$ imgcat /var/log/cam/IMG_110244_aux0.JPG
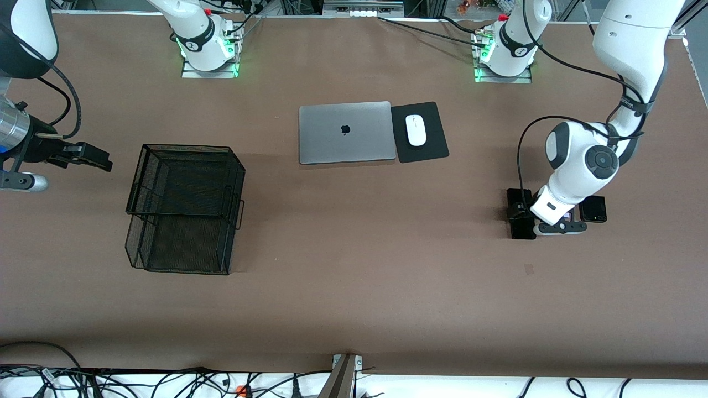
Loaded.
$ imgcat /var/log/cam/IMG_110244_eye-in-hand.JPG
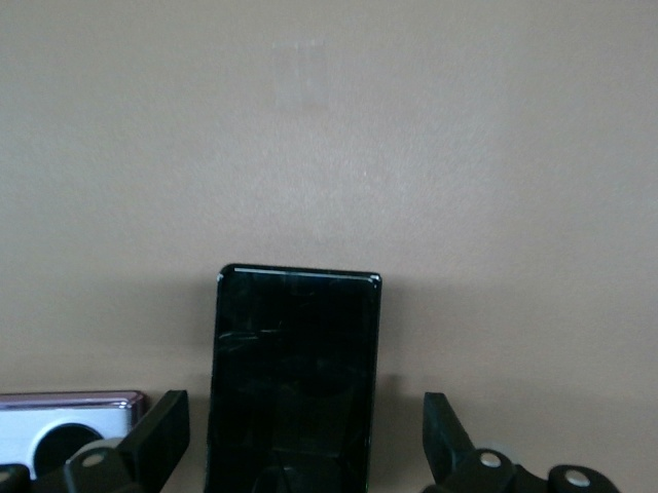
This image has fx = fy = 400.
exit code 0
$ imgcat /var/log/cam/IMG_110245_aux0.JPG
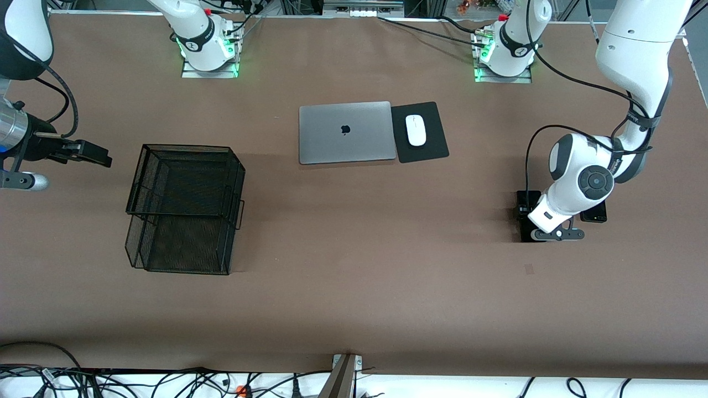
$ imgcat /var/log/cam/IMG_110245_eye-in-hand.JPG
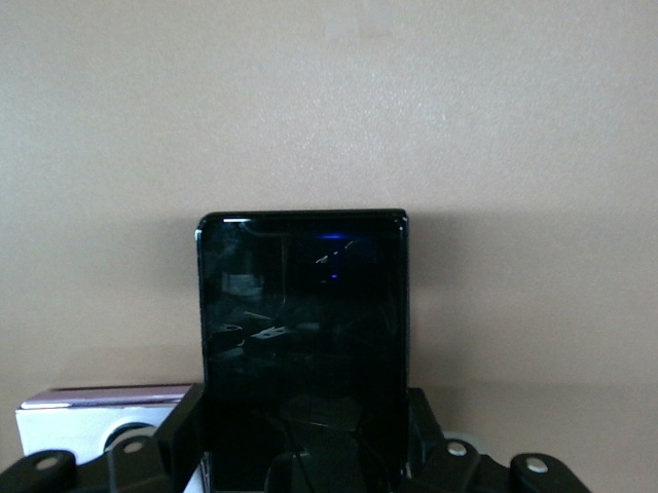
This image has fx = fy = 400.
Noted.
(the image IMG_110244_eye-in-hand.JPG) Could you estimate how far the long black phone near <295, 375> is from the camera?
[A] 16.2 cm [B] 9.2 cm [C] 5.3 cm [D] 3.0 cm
A
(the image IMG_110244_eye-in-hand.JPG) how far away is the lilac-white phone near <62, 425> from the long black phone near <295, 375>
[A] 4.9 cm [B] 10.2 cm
B
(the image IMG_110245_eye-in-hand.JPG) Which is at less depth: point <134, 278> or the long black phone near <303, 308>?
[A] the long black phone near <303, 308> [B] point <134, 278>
A
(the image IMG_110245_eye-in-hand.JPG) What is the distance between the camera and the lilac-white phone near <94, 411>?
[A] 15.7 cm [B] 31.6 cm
A
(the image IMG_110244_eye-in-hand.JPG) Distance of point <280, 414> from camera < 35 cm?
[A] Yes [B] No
A
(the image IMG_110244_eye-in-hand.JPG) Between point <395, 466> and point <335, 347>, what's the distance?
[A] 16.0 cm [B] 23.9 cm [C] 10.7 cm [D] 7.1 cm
D
